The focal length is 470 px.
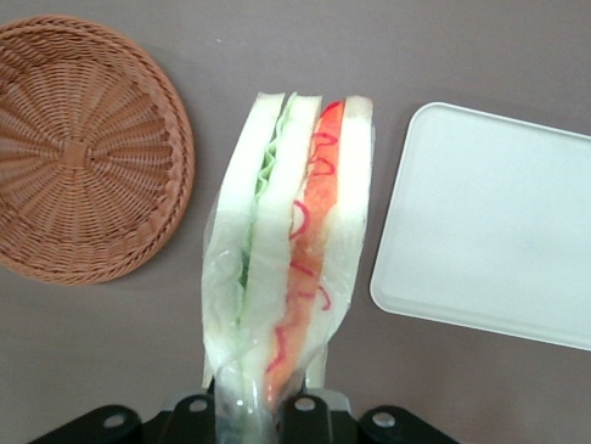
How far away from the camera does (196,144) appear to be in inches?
22.37

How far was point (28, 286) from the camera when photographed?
1.969 ft

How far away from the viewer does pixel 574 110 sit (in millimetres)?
566

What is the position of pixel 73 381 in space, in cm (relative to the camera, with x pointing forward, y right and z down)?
(62.4, -29.2, 21.0)

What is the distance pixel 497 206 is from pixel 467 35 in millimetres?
209

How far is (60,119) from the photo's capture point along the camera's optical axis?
0.550 metres

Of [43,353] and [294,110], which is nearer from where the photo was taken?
[294,110]

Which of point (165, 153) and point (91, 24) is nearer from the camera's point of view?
point (91, 24)

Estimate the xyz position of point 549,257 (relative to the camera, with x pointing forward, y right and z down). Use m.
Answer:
(0.597, 0.324, 0.045)

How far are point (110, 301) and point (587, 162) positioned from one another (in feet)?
2.049

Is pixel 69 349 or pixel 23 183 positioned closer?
pixel 23 183

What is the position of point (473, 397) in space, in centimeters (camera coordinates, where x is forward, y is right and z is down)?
(63.1, 23.9, 23.5)

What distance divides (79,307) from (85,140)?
0.699 ft

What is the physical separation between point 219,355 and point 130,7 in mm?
526

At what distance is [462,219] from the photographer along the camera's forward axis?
0.586m

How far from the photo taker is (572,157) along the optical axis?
1.886 feet

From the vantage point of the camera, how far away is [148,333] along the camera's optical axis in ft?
2.009

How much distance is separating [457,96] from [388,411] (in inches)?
20.56

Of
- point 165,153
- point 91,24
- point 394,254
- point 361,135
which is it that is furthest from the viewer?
point 394,254

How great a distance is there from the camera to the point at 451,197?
58.2 centimetres

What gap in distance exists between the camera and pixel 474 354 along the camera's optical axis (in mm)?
621

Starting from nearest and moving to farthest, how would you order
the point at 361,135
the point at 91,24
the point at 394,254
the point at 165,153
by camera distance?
the point at 361,135 < the point at 91,24 < the point at 165,153 < the point at 394,254

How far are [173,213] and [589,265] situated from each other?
1.717 feet
